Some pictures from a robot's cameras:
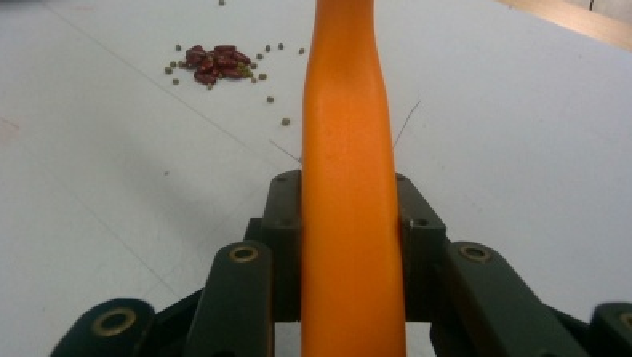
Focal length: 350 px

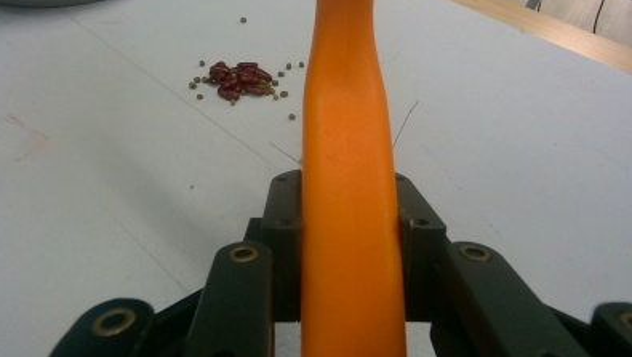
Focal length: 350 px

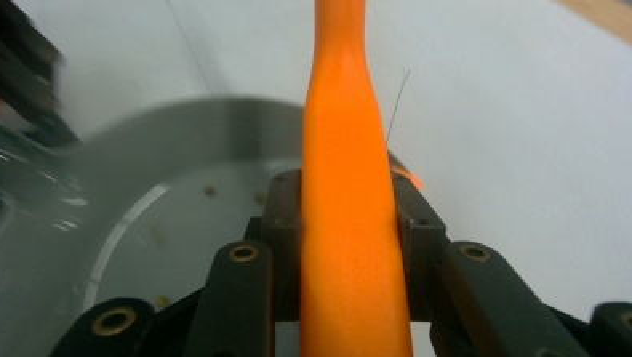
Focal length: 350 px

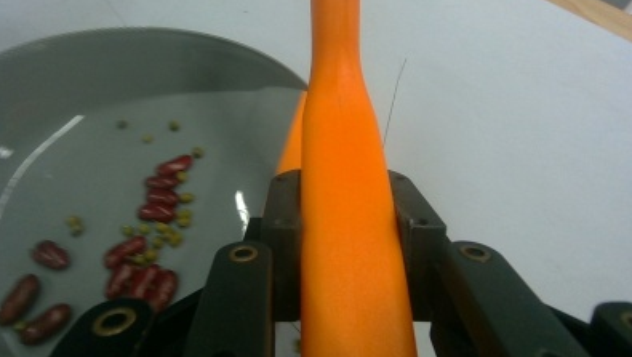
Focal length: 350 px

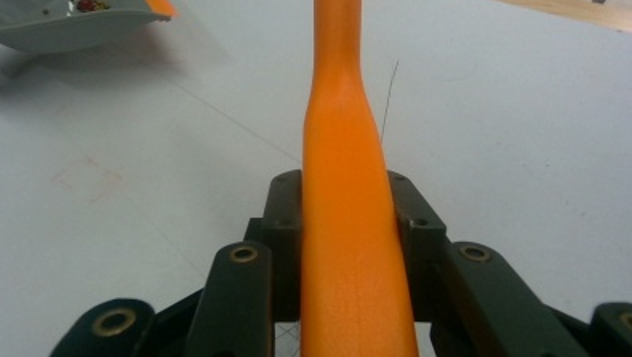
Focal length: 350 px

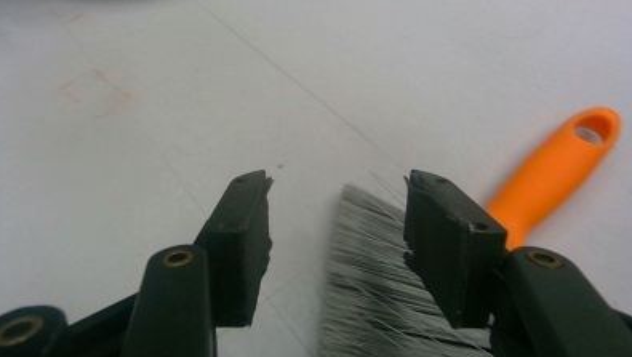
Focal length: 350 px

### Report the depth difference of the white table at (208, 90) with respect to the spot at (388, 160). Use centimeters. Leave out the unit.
2.9

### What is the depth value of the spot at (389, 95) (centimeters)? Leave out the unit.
21.1

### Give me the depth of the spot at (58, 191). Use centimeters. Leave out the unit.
17.1

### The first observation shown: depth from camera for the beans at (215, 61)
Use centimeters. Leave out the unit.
26.4

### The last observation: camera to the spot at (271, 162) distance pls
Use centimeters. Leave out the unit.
18.2

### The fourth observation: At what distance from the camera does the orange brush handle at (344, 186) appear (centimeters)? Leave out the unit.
8.6

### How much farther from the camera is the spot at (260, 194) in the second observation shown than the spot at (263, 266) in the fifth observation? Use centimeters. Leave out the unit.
15.3

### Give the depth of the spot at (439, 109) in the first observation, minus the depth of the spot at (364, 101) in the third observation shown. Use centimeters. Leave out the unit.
15.9

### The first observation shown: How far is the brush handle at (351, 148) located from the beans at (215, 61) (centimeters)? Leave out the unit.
21.2

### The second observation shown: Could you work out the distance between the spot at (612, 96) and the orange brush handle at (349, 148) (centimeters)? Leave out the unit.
34.0

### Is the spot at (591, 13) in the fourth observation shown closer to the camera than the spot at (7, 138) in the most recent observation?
no

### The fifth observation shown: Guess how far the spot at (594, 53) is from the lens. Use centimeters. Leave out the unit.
29.8

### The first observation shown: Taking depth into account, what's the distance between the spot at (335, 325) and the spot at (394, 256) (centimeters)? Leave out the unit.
2.0

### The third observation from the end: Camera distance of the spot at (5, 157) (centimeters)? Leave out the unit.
16.0

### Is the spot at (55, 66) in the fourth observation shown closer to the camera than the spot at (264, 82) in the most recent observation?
yes

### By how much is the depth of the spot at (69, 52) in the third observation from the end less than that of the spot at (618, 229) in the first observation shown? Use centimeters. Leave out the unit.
6.0

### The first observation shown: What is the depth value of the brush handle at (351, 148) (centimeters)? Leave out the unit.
8.8

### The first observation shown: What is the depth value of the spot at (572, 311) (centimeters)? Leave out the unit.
18.9

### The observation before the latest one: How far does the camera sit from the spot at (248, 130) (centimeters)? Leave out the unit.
25.3

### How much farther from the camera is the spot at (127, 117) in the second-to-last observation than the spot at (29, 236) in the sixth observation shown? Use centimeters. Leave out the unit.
11.1

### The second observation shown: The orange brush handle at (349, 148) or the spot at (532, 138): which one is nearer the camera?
orange brush handle at (349, 148)

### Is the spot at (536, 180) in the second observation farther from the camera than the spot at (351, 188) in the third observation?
yes

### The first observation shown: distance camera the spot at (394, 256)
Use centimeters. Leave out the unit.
7.8

